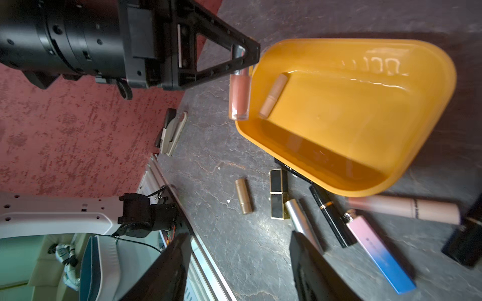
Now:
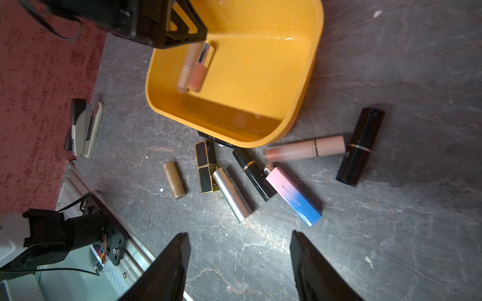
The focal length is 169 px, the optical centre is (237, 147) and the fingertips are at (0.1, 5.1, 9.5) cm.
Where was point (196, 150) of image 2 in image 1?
[271, 175]
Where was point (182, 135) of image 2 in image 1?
[255, 156]
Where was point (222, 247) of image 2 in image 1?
[283, 276]
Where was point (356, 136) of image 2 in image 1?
[477, 211]
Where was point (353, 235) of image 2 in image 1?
out of view
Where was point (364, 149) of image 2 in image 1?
out of view
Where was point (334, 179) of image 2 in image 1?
[437, 250]
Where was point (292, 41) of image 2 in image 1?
[398, 89]
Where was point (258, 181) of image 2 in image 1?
[337, 225]
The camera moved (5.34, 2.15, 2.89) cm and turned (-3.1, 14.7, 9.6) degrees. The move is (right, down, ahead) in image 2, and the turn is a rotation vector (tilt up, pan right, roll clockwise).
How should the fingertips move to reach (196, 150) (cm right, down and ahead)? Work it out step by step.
Same point in image 1: (271, 175)
Lens distortion: small
Corrected for the turn = (271, 175) rotated by (3.1, -14.7, -9.6) degrees = (231, 163)
Parallax in x = 231 - 196 = 35 px
Pixels from centre = 231 - 237 = -6 px
Depth = (focal length × move right - pixels from centre × move ahead) / parallax = (169 × 5.34 - (-6) × 2.89) / 35 = (902.46 - (-17.34)) / 35 = 919.8 / 35 = 26.3 cm
Right of the camera = (x - centre x) × depth / focal length = (196 - 237) × 26.3 / 169 = -6.4 cm
Down from the camera = (y - centre y) × depth / focal length = (150 - 147) × 26.3 / 169 = 0.5 cm
Offset = (right, down, depth) - fingertips = (-6.4, 0.5, 26.3) - (0.1, 5.1, 9.5) = (-6.5, -4.6, 16.8) cm
Would the fingertips close on that exact spot? no
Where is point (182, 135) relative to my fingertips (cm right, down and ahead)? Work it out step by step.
Same point in image 1: (255, 156)
Lens distortion: small
Corrected for the turn = (255, 156) rotated by (3.1, -14.7, -9.6) degrees = (212, 147)
Parallax in x = 212 - 182 = 30 px
Pixels from centre = 212 - 237 = -25 px
Depth = (focal length × move right - pixels from centre × move ahead) / parallax = (169 × 5.34 - (-25) × 2.89) / 30 = (902.46 - (-72.25)) / 30 = 974.71 / 30 = 32.5 cm
Right of the camera = (x - centre x) × depth / focal length = (182 - 237) × 32.5 / 169 = -10.6 cm
Down from the camera = (y - centre y) × depth / focal length = (135 - 147) × 32.5 / 169 = -2.3 cm
Offset = (right, down, depth) - fingertips = (-10.6, -2.3, 32.5) - (0.1, 5.1, 9.5) = (-10.7, -7.4, 23.0) cm
Would the fingertips close on that exact spot? no
